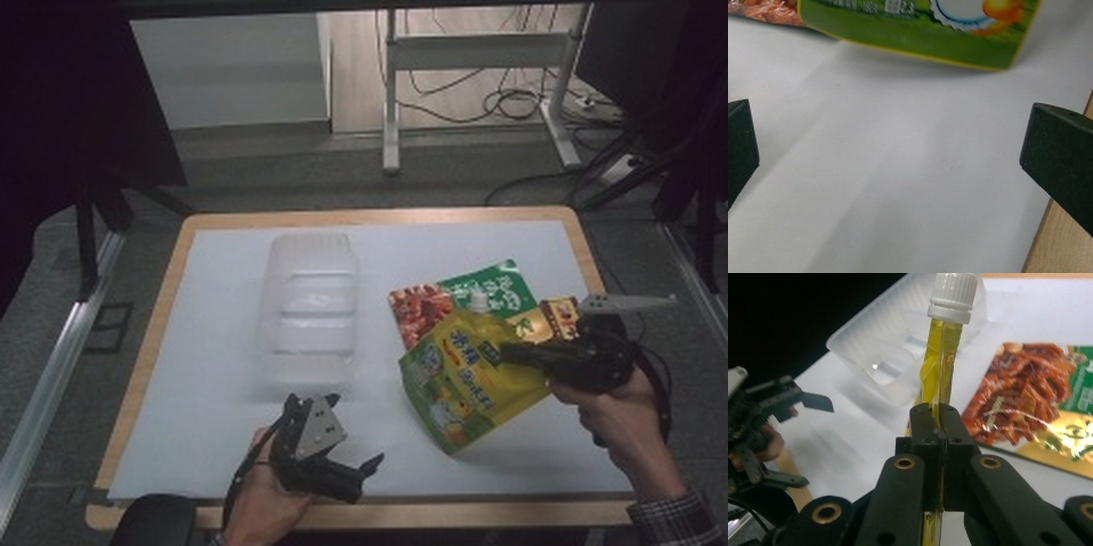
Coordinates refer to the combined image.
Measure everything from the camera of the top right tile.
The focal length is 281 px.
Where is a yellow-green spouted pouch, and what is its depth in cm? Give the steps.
Location: (932, 17)
Edges: (800, 17), (1034, 17)
Apparent span = 1034 - 800 = 234 px
Real span ≈ 15.4 cm
Depth = focal length · real span / apparent span = 281 · 15.4 / 234 = 18.5 cm
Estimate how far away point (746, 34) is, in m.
0.246
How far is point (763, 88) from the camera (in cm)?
20.7
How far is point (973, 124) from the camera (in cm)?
17.6
